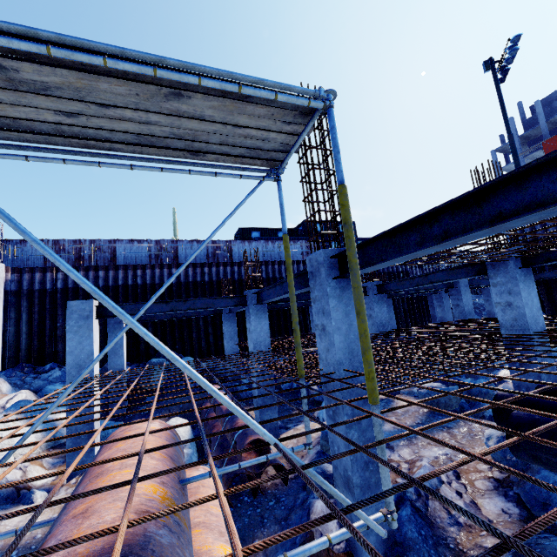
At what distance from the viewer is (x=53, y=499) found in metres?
5.98

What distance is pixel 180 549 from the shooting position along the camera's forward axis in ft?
6.90

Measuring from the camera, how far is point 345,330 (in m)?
4.55

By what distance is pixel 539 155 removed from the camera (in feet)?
163

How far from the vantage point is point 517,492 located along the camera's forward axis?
14.9ft

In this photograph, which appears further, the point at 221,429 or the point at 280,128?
the point at 221,429

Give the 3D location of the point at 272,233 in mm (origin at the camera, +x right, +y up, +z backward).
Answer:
(-589, 4665, -28984)

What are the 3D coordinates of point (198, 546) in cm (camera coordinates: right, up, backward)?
(-90, -304, -315)

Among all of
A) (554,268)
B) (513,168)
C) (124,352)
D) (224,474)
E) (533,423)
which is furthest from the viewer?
(513,168)

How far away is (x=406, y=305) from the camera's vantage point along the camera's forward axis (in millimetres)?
23844

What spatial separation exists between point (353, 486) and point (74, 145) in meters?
5.86

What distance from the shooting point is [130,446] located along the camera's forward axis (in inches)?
134

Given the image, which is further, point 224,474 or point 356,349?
point 224,474

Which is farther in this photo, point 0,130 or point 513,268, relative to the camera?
point 513,268

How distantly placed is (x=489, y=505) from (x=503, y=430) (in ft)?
13.8

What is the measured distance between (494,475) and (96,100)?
8.15 m

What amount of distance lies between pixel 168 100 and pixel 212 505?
16.9 ft

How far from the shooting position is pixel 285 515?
5.25 meters

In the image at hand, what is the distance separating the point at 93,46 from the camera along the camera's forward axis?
2.12 meters

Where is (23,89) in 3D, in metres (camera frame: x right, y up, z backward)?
(-2.27, 1.68, -2.47)

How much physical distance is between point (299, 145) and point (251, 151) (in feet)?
2.11

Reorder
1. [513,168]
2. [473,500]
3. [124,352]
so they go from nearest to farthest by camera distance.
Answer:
[473,500] < [124,352] < [513,168]

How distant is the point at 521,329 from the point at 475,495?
12.2 ft
